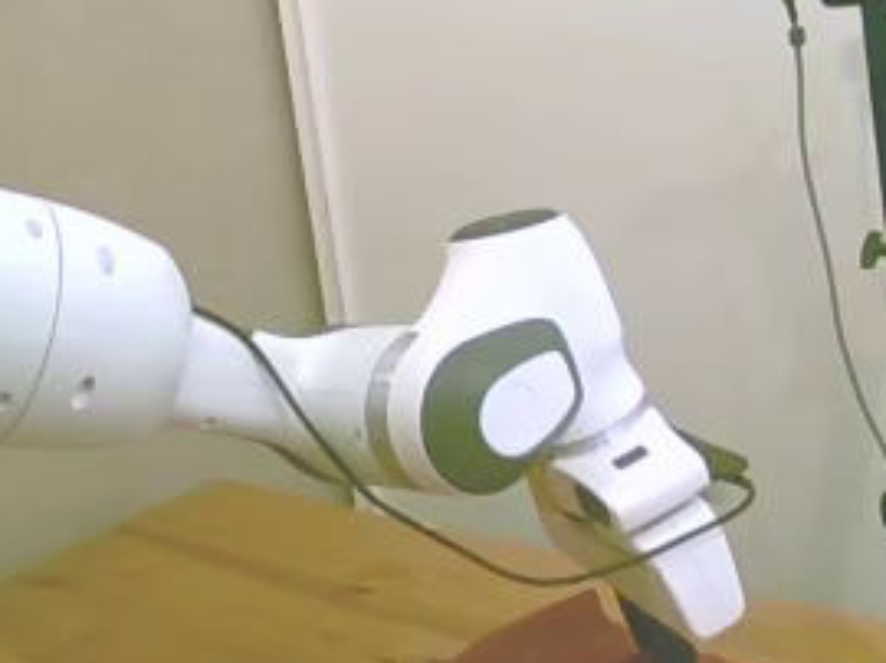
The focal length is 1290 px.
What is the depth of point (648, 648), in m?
0.840
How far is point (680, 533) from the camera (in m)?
0.718
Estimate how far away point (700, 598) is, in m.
0.719
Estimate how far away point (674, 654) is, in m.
0.821
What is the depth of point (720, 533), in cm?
72.2
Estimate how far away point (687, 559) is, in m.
0.716
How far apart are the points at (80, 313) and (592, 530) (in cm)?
40.7
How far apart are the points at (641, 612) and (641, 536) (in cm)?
11.8
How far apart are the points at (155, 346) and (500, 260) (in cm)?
23.2
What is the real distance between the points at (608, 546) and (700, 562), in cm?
8.5
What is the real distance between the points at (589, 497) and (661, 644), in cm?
14.2
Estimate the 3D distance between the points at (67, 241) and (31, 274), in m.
0.026
